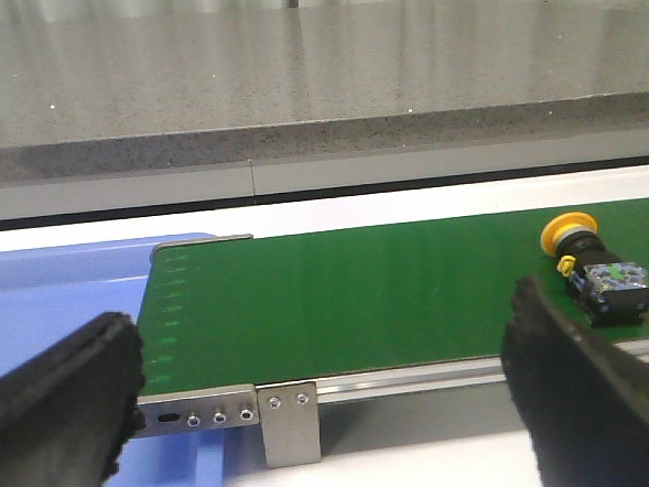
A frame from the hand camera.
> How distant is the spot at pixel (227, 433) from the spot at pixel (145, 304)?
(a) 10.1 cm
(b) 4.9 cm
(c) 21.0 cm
a
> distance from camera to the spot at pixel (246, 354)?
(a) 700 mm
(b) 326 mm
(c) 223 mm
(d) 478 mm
b
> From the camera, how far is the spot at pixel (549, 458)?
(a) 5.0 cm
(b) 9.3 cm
b
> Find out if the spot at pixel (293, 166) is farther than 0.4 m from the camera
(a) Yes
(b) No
a
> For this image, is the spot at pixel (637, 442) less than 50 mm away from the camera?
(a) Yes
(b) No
b
